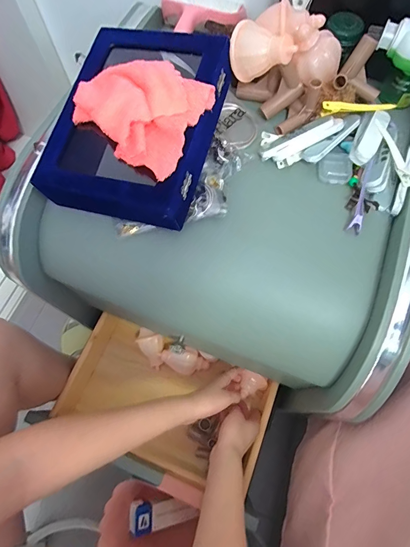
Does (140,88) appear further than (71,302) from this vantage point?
No

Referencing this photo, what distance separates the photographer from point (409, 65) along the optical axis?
1.179 ft

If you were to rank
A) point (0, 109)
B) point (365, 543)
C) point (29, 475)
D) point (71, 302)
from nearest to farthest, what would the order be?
point (29, 475) → point (365, 543) → point (71, 302) → point (0, 109)

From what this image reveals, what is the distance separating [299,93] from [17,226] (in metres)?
0.356

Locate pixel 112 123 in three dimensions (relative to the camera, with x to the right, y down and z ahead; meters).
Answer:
(-0.083, -0.136, 0.293)

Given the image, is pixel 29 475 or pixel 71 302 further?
pixel 71 302

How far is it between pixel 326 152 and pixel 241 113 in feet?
0.384

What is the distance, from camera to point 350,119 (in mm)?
374

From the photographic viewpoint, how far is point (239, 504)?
345 millimetres

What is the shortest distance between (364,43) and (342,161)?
0.129 m

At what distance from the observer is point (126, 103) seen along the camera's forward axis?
0.293 m

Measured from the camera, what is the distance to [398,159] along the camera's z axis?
0.348m

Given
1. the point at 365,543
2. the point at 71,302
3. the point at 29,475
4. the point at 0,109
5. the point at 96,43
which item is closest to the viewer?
the point at 29,475

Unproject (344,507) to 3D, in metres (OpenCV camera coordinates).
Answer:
(0.154, 0.259, 0.359)

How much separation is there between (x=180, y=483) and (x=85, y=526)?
0.865 feet

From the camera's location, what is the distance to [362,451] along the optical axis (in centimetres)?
35.8

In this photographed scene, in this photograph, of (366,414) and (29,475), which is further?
(366,414)

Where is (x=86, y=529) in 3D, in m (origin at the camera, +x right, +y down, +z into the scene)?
(-0.218, 0.470, 0.594)

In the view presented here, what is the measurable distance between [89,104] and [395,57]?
335 mm

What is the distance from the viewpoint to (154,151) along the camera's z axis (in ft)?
1.017

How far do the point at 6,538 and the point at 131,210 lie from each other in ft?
1.448

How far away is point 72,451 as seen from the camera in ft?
1.030

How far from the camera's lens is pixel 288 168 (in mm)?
376
